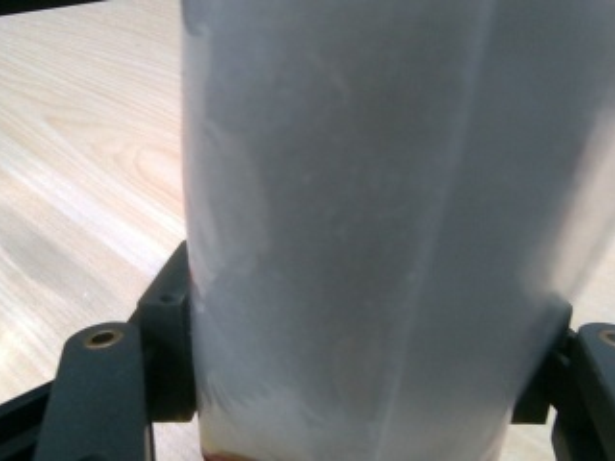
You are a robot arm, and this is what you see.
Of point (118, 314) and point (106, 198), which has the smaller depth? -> Point (118, 314).
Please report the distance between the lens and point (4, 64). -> Around 35.2 cm.
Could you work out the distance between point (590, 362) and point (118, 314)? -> Around 16.1 cm.
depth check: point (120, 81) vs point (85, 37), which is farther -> Point (85, 37).
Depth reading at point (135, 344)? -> Around 6.5 cm.
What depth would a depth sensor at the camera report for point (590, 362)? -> Around 6.3 cm.
